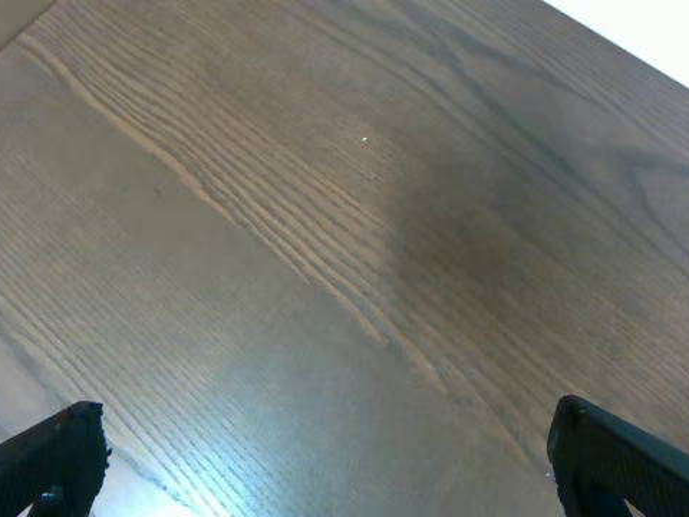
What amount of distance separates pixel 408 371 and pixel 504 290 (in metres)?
0.102

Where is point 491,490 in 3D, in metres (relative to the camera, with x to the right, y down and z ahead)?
(0.107, 0.170, 0.345)

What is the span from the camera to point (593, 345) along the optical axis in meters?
0.376

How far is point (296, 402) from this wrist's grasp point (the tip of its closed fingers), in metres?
0.271

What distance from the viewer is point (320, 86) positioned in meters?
0.423

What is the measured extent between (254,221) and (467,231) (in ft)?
0.582

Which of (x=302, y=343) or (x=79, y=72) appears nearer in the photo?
(x=302, y=343)

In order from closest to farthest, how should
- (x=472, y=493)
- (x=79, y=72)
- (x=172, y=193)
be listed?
(x=472, y=493)
(x=172, y=193)
(x=79, y=72)

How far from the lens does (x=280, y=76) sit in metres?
0.424

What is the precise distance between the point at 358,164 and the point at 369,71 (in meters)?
0.095

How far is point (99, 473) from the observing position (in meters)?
0.093

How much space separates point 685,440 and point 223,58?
0.494 metres

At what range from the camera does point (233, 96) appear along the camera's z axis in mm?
417

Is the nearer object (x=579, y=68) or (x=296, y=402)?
(x=296, y=402)

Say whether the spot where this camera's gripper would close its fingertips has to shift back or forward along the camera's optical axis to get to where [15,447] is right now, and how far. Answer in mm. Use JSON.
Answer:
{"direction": "back", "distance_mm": 26}

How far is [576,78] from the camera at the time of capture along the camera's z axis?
43.6 cm

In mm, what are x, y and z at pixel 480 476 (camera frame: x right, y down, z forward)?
(99, 160, 347)

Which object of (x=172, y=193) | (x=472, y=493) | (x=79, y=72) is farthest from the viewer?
(x=79, y=72)

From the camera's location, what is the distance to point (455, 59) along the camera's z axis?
436 mm

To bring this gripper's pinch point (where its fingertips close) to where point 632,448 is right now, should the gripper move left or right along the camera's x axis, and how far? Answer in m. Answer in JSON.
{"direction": "right", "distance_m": 0.050}

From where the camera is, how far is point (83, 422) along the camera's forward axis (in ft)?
0.279

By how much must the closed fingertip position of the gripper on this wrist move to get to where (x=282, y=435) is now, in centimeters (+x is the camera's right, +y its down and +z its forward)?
(-4.1, 9.9, 25.2)

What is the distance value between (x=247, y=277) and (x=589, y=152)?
31.4 centimetres

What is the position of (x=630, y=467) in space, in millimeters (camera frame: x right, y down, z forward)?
(44, 32, 73)

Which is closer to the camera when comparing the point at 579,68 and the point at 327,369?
the point at 327,369

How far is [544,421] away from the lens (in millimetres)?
360

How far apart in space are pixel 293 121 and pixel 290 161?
1.54 inches
